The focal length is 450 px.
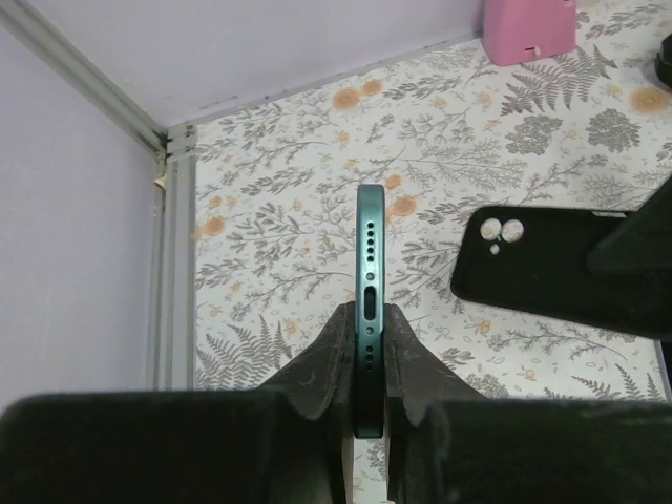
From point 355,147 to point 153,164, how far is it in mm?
351

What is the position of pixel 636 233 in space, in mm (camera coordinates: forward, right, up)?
(244, 174, 11)

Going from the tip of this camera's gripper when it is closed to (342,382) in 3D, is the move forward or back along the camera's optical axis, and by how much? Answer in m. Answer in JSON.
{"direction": "back", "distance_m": 0.065}

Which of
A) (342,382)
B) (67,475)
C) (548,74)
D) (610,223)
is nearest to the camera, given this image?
(67,475)

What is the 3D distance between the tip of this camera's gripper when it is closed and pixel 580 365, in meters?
0.365

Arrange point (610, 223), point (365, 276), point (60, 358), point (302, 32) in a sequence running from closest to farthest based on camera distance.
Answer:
point (365, 276) < point (610, 223) < point (60, 358) < point (302, 32)

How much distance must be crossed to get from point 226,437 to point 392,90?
0.647m

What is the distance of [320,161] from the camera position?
61.7cm

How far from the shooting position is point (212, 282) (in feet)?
1.944

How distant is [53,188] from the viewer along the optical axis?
55.4 centimetres

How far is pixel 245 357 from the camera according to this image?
0.537m

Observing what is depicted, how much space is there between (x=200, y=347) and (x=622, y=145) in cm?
55.4

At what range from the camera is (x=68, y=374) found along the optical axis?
510mm

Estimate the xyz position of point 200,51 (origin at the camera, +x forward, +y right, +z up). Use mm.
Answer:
(631, -182, 271)

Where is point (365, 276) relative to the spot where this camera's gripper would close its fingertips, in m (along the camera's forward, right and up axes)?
(-0.030, -0.004, 0.014)

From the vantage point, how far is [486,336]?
45.9 cm

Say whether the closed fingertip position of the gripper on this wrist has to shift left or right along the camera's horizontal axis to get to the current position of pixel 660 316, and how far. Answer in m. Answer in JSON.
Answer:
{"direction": "right", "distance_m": 0.166}

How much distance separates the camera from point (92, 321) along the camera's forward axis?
56.0 cm

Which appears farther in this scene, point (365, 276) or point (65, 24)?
point (65, 24)

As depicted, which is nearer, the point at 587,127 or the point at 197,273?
the point at 587,127

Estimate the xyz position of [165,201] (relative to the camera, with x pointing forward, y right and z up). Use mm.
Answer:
(718, -259, 78)

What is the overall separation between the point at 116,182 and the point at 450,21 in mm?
520

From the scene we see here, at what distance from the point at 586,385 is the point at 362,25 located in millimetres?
522

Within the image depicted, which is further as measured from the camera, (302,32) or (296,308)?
(302,32)

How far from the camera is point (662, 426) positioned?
0.030 meters

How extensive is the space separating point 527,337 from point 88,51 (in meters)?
0.646

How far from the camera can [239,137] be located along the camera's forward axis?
680mm
